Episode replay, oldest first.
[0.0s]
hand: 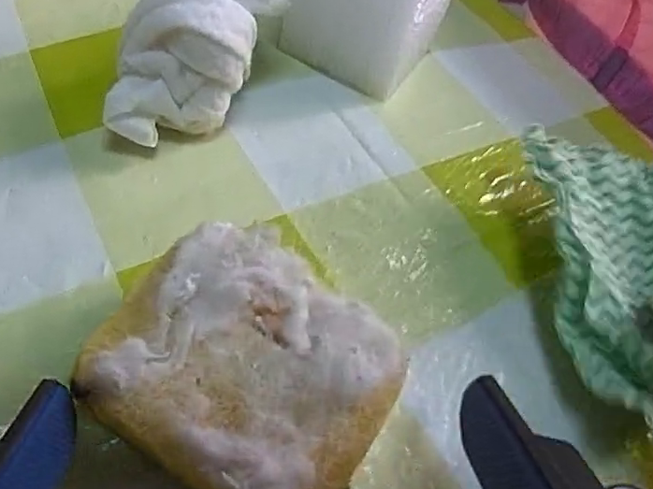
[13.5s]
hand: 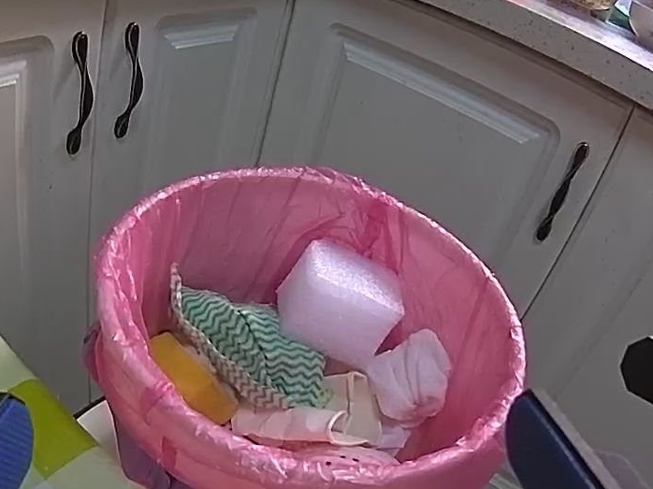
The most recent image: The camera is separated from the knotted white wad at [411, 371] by 360 millimeters.
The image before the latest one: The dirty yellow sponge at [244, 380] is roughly 63 millimeters across.
